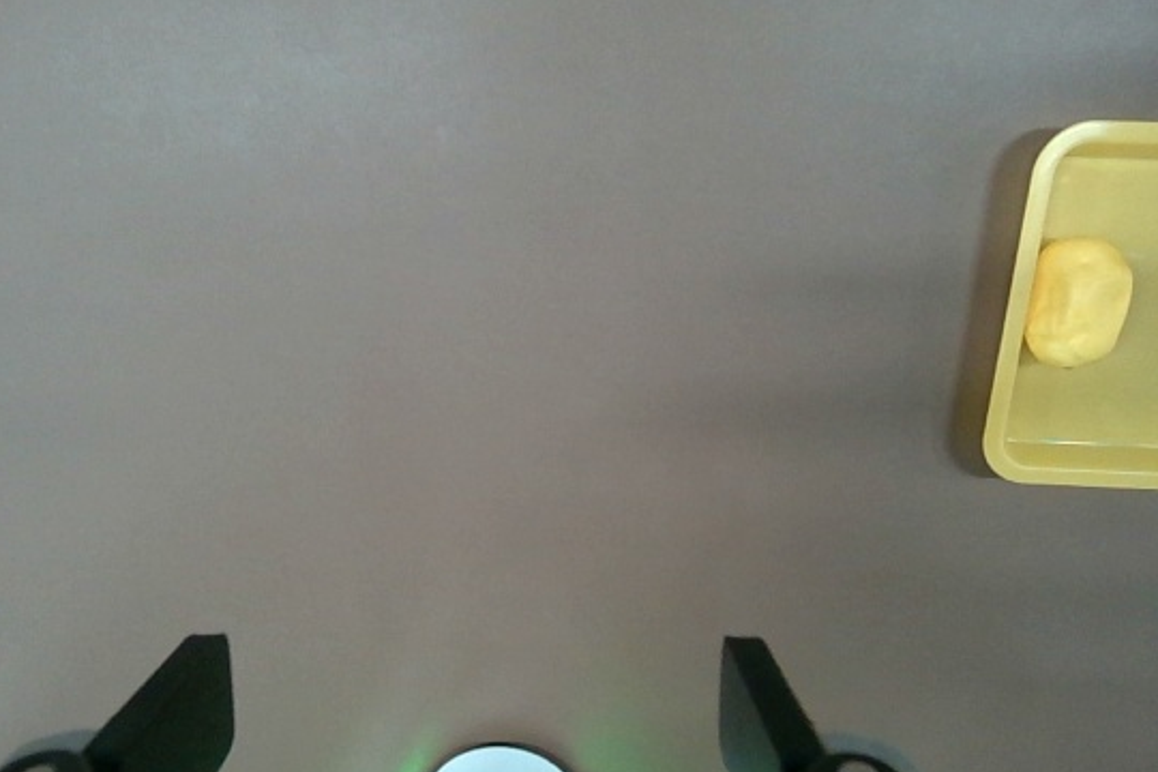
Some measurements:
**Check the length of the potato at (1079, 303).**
Measured along its longest side, the potato at (1079, 303) is about 3.6 in.

